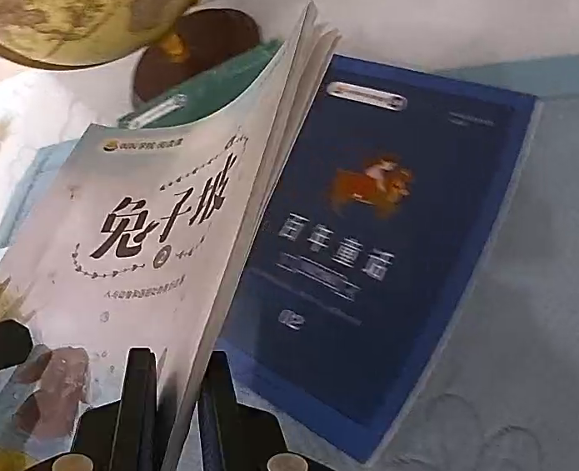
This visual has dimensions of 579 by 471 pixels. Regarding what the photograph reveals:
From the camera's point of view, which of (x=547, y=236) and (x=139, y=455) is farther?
(x=547, y=236)

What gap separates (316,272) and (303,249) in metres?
0.018

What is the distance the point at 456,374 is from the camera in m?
0.249

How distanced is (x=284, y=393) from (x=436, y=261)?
109 millimetres

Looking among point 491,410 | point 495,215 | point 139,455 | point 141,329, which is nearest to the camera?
point 139,455

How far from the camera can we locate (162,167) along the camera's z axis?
0.231m

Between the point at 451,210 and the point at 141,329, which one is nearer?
the point at 141,329

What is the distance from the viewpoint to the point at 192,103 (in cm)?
40.2

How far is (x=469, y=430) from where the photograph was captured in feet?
0.766

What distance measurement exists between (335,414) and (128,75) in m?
0.409

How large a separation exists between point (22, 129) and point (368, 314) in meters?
0.508

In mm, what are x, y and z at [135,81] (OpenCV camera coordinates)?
(-143, -149, 463)

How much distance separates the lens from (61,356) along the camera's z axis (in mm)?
179

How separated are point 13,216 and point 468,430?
1.509ft

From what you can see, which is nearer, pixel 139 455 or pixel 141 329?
pixel 139 455

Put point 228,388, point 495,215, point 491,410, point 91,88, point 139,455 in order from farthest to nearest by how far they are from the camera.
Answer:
point 91,88 → point 495,215 → point 491,410 → point 228,388 → point 139,455

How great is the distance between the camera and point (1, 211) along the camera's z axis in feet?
1.666

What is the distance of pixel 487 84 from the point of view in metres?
0.314

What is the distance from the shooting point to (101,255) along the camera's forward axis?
20.7 centimetres

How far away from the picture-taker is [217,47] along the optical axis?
16.84 inches

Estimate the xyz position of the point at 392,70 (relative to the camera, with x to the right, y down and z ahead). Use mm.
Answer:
(74, -110, 336)

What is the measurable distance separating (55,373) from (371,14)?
0.356 metres

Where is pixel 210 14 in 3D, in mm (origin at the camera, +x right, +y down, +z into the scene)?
(-68, -211, 456)
